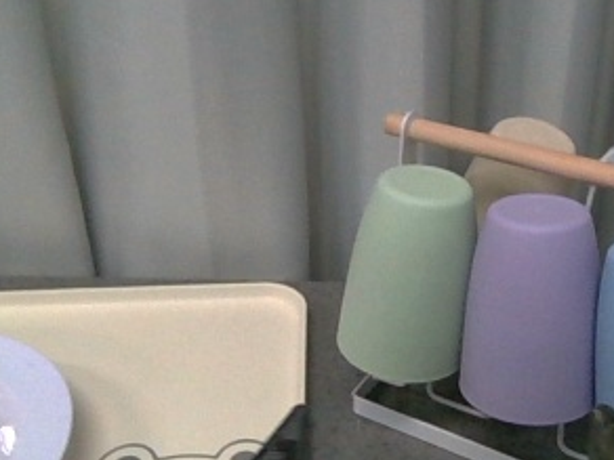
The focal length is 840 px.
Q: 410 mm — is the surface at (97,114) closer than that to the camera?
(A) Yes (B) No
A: B
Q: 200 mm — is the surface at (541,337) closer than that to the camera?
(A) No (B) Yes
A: A
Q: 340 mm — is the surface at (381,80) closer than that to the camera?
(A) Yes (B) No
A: B
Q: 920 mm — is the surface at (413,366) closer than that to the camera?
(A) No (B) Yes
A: B
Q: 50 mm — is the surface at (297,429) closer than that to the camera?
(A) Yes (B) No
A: B
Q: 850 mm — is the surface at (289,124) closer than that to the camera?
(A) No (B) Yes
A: B
